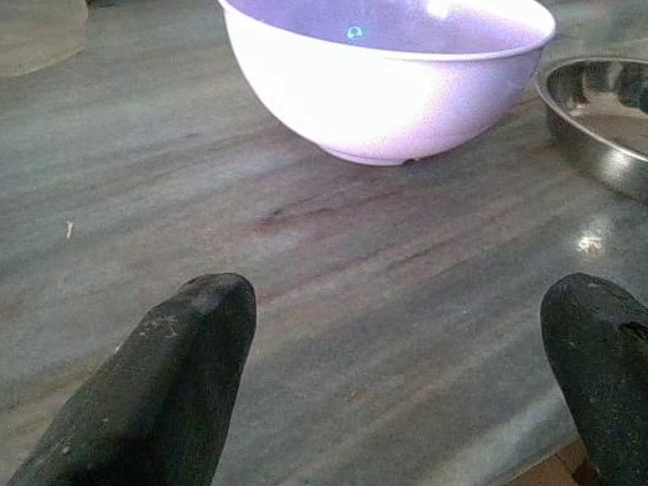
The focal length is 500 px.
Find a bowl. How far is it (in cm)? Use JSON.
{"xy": [389, 71], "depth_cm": 16.3}
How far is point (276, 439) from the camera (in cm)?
12.9
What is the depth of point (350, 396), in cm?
14.0
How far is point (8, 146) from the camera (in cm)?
21.5
